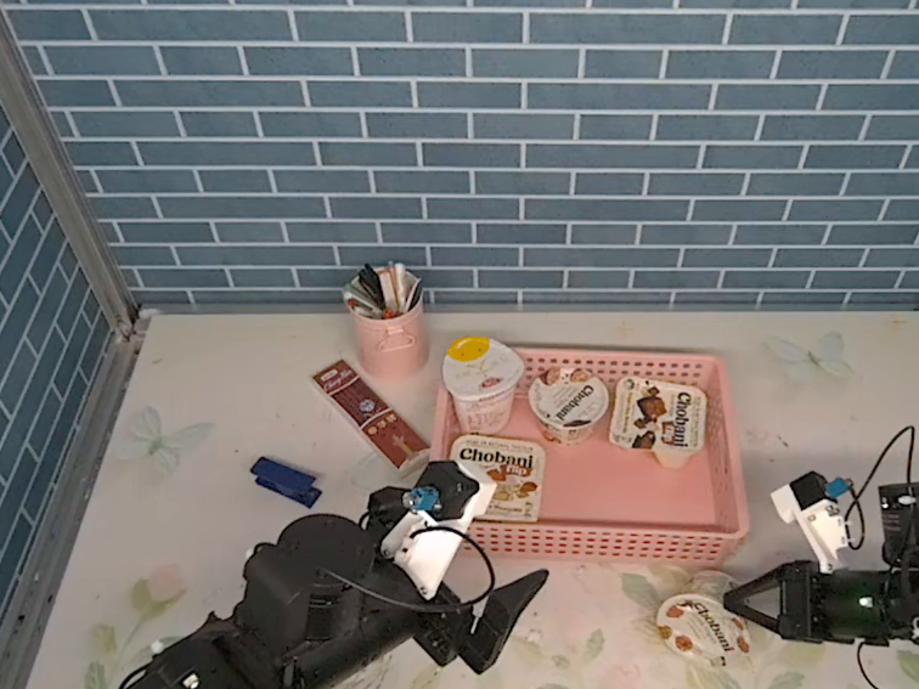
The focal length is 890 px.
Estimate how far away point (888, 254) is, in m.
1.20
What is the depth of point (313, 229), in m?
1.16
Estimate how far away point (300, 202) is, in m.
1.13
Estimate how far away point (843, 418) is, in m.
1.12
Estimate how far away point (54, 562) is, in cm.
101.0
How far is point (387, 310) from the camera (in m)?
1.09
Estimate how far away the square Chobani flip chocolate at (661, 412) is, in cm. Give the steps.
Endpoints: (612, 412), (710, 412)
Actual size ≈ 11.7 cm
Size in pixels = 710 − 612 = 98 px
Distance = focal length × actual size / size in pixels = 890 × 11.7 / 98 = 106.3 cm
